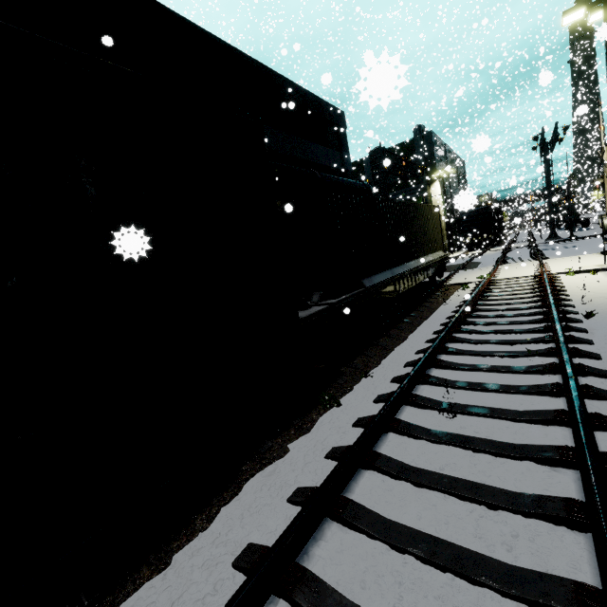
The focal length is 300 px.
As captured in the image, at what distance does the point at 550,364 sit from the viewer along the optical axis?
4879 millimetres

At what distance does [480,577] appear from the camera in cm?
216

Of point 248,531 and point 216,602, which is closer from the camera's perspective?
point 216,602

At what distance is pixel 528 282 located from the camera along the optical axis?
1222cm

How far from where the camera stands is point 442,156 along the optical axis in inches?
1620

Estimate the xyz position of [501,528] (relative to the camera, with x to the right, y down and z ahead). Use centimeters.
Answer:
(165, 188, 253)

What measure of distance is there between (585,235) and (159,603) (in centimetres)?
3752

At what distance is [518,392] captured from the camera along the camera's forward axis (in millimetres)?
4441

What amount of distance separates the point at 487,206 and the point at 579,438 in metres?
38.2

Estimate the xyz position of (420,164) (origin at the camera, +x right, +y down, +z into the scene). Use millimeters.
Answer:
(14051, -16667, 36406)

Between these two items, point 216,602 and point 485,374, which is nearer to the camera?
point 216,602

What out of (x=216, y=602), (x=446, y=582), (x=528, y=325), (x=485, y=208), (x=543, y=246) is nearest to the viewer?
(x=446, y=582)

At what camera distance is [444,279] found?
16328 mm

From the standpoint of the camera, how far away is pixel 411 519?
2783 millimetres

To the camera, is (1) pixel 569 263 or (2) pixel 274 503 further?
(1) pixel 569 263

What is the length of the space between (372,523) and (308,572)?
699 mm

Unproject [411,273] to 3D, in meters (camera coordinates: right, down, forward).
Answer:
(4.12, -1.14, 11.62)

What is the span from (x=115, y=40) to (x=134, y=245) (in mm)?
11057

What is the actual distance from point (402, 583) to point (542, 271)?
605 inches

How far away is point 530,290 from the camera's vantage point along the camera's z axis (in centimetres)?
1085

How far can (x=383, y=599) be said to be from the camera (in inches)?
86.4

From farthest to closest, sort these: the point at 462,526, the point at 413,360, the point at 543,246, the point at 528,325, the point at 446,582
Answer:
the point at 543,246
the point at 528,325
the point at 413,360
the point at 462,526
the point at 446,582

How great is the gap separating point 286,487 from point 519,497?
7.61ft
